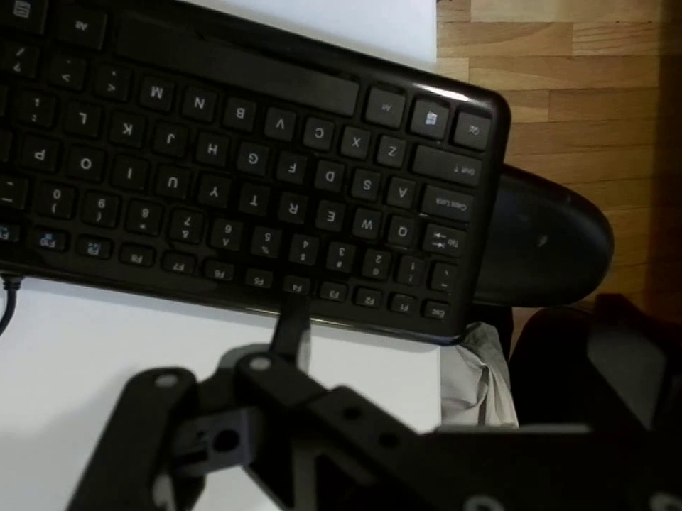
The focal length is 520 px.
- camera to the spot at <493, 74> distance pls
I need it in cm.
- 102.3 centimetres.
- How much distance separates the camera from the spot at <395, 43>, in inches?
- 10.7 inches.
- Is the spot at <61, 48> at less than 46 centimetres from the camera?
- Yep.
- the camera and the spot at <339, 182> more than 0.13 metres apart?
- Yep.
